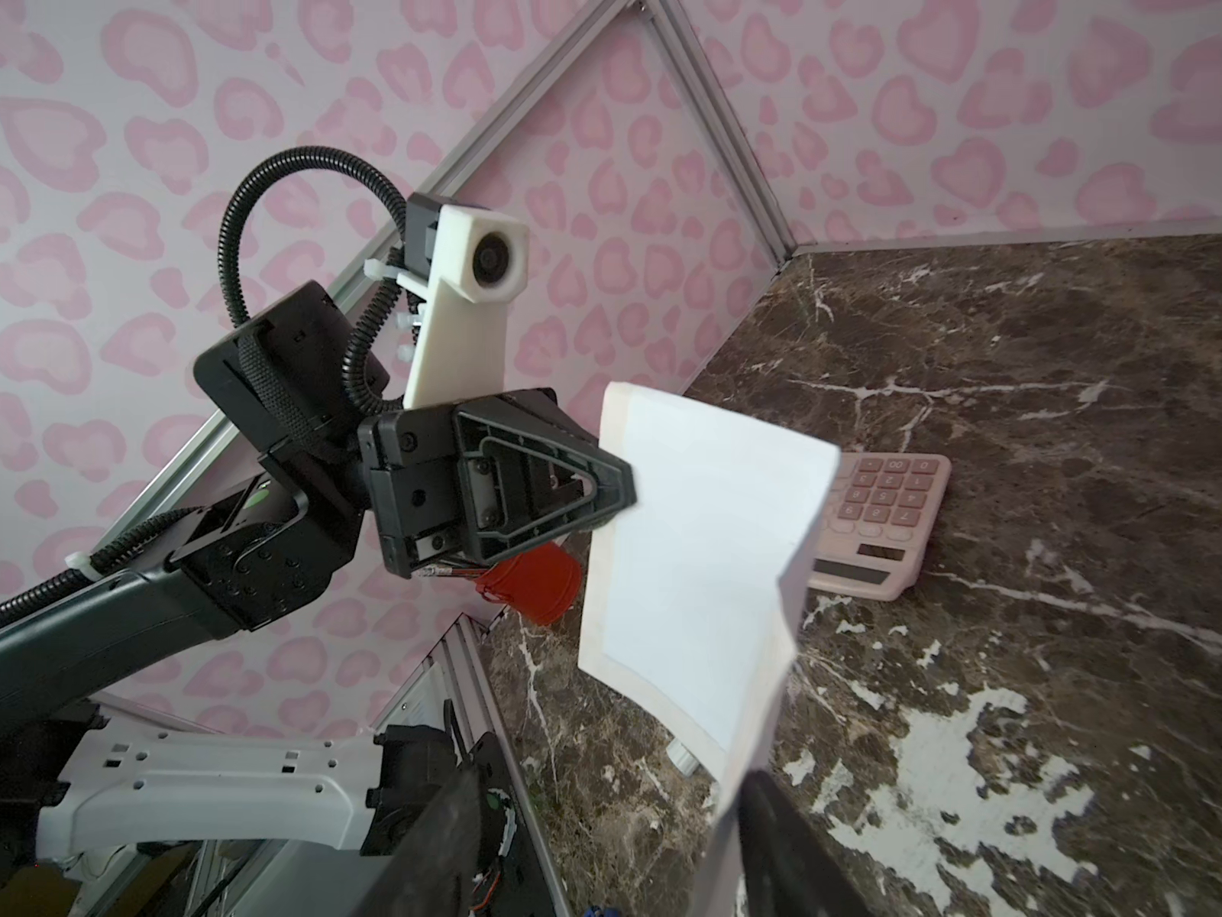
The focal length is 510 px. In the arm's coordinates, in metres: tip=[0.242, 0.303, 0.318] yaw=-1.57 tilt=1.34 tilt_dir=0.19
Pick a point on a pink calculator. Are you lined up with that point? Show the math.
Pink calculator: at (886, 494)
Spot straight below the gripper: below the image
Gap right in the image ≈ 0.052 m
Gap up in the image ≈ 0.248 m
Image right, in the arm's axes = (cos(yaw), sin(yaw)) = (cos(-1.57), sin(-1.57)) = (0.001, -1.000)
Image up, in the arm's axes = (-sin(yaw), cos(yaw)) = (1.000, 0.001)
Move = gap right * image right + gap up * image up = 0.052 * (0.001, -1.000) + 0.248 * (1.000, 0.001) = (0.248, -0.052) m
Target = tip + move = (0.242, 0.303) + (0.248, -0.052) = (0.490, 0.251) m
Distance to move = sqrt(0.248^2 + (-0.052)^2) = 0.253 m
Lined up (within 0.02 m)? 0.253 >= 0.02, so no
